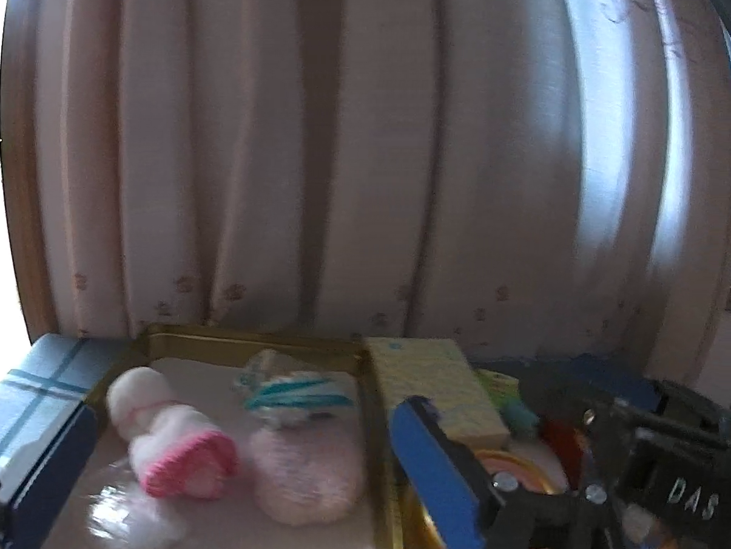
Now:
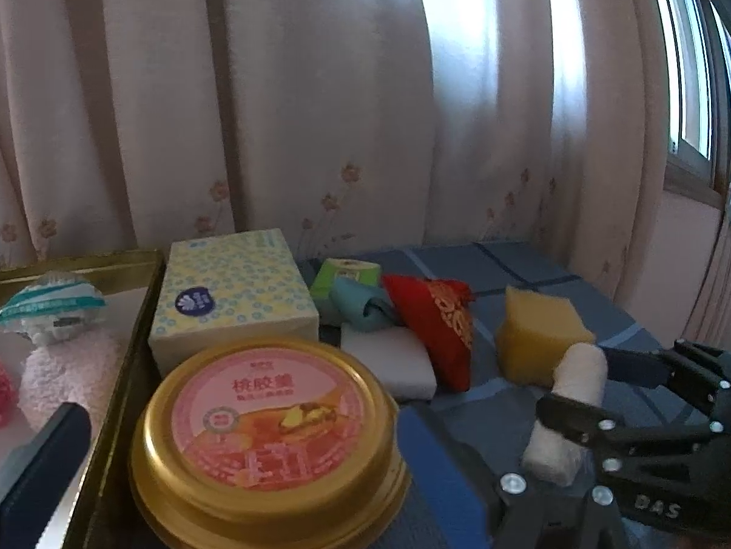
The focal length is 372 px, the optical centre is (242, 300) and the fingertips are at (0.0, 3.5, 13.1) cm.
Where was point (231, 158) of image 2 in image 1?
[418, 265]
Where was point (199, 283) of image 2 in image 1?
[419, 392]
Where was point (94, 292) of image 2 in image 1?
[342, 391]
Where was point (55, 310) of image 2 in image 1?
[311, 404]
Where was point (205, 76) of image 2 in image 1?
[421, 189]
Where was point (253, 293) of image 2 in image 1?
[465, 408]
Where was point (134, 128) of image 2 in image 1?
[348, 221]
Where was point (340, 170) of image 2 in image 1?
[495, 290]
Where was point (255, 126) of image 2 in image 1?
[444, 240]
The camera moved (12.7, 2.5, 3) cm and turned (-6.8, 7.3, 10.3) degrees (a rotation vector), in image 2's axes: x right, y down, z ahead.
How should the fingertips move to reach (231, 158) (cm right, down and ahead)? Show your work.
Same point in image 1: (418, 265)
Lens distortion: too large to triangulate
Depth by eye ~ 31.6 cm
Right of the camera ~ -1.0 cm
Down from the camera ~ -12.7 cm
Offset = (right, down, depth) - fingertips = (-1.0, -12.7, 31.6) - (0.0, 3.5, 13.1) = (-1.0, -16.2, 18.5) cm
Between the fingers? no
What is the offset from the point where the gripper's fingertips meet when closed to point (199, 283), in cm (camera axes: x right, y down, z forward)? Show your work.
Same point in image 1: (419, 392)
Lens distortion: too large to triangulate
Depth by eye ~ 22.7 cm
Right of the camera = (x - centre x) * depth / focal length = (199 - 242) * 22.7 / 372 = -2.6 cm
Down from the camera = (y - centre y) * depth / focal length = (283 - 300) * 22.7 / 372 = -1.0 cm
Offset = (right, down, depth) - fingertips = (-2.6, -1.0, 22.7) - (0.0, 3.5, 13.1) = (-2.6, -4.5, 9.6) cm
Between the fingers? no
